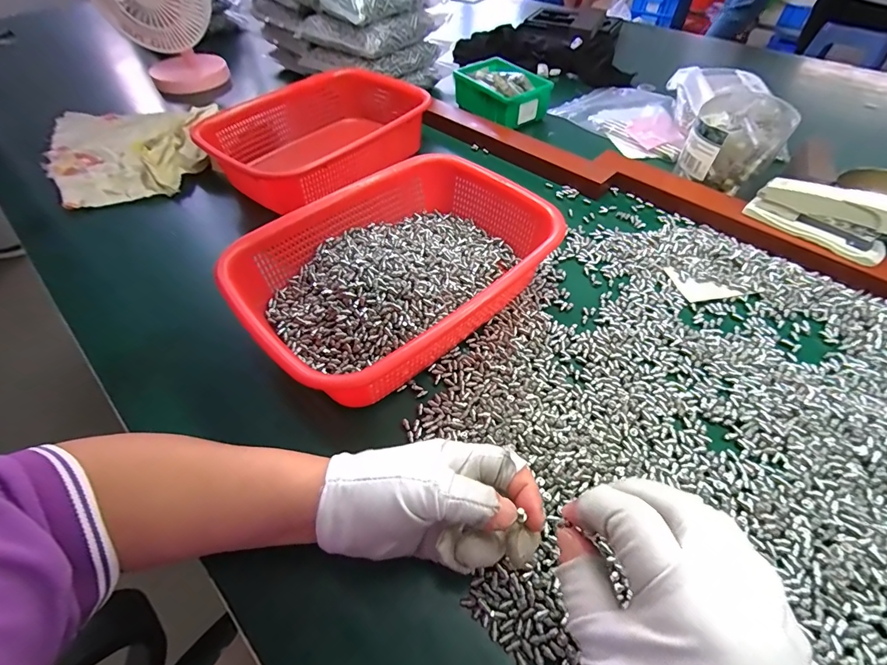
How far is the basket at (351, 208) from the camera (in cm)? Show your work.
Edge pixels: (267, 354), (511, 181)
Actual size ≈ 29.1 cm
Apparent size = √((511 - 267)² + (354 - 181)²) = 299 px
Focal length ≈ 390 px
Distance = focal length × actual size / apparent size = 390 × 29.1 / 299 = 38.0 cm
